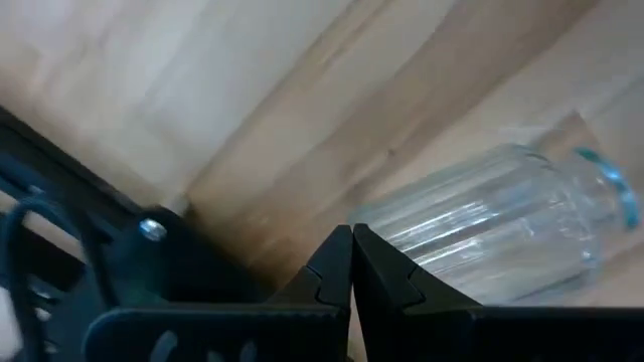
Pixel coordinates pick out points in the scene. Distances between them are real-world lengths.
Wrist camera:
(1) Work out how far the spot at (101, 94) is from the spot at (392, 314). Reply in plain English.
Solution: Measured in 3D, the distance from the spot at (101, 94) to the spot at (392, 314) is 14.8 cm.
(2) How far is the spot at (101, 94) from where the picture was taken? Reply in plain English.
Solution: From the viewpoint of this photo, the spot at (101, 94) is 13.9 cm away.
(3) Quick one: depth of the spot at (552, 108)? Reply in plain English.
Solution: Seen from the camera, the spot at (552, 108) lies at a depth of 13.9 cm.
